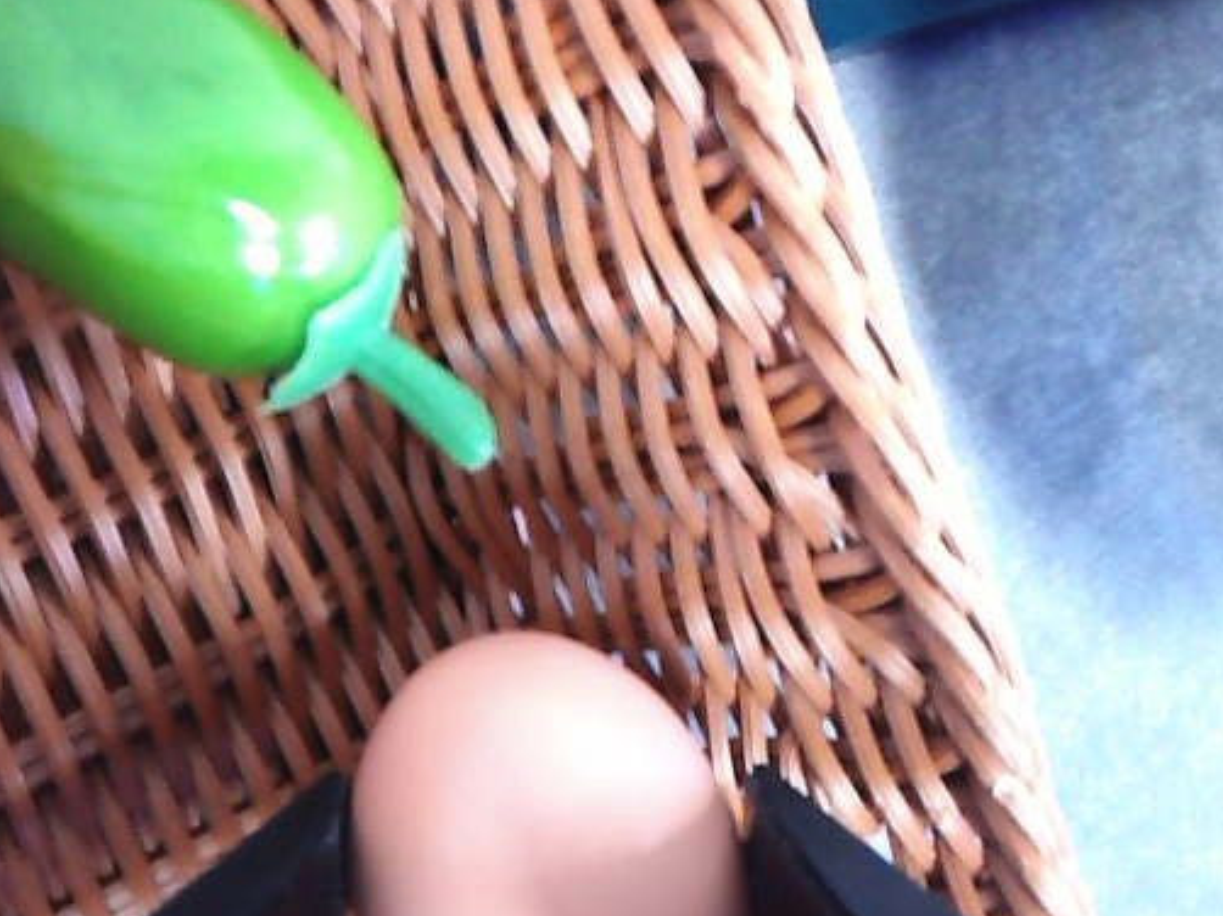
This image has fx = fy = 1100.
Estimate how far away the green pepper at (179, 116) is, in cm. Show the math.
Real size ≈ 3.0 cm
Edge pixels: (67, 291), (247, 13)
Size in pixels = √((247 - 67)² + (291 - 13)²) = 331 px
Depth = focal length × real size / size in pixels = 1100 × 3.0 / 331 = 10.0 cm
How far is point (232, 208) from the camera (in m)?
0.097
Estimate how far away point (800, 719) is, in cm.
12.9
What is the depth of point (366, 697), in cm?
14.1
